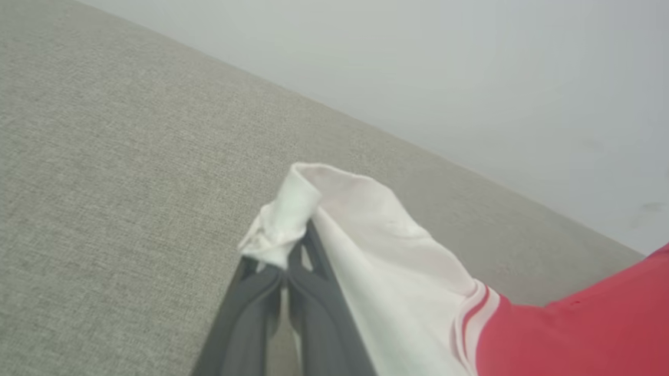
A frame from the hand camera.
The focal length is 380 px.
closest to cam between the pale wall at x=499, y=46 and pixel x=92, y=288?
pixel x=92, y=288
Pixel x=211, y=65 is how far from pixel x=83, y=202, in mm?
Looks like 244 mm.
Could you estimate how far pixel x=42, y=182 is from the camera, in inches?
It's roughly 7.0 in from the lens.
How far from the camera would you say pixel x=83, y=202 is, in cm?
Depth: 18.0 cm.
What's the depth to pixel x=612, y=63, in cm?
Close to 60.7 cm.
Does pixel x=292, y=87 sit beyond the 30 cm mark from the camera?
Yes
